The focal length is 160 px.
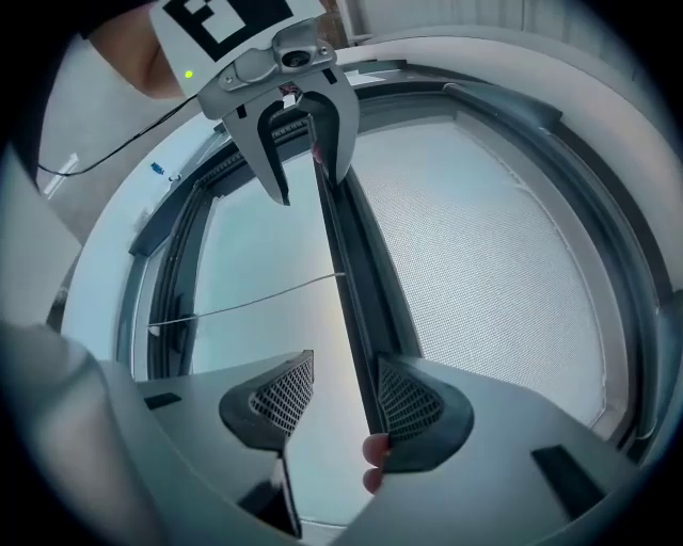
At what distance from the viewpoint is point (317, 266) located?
0.764 feet

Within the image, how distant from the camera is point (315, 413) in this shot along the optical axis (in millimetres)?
162

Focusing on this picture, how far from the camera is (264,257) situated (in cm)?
26.5

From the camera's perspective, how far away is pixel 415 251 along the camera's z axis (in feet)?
0.68

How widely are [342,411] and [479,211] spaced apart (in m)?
0.34

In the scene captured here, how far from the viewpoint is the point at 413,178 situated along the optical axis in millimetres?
253

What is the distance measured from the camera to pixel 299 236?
0.26 metres

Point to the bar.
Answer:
(352, 268)

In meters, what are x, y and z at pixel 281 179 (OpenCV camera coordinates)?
(-0.058, -0.086, 0.129)

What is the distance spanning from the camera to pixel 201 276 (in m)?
0.29

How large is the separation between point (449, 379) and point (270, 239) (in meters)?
0.31

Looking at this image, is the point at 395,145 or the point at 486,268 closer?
the point at 486,268

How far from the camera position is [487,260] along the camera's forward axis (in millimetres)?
177

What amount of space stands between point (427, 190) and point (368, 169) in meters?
0.12

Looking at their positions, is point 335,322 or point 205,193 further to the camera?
point 205,193

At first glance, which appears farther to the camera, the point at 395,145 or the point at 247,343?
the point at 395,145

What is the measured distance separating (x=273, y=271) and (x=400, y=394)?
0.787ft

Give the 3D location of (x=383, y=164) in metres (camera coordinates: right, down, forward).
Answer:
(0.077, -0.219, 0.282)
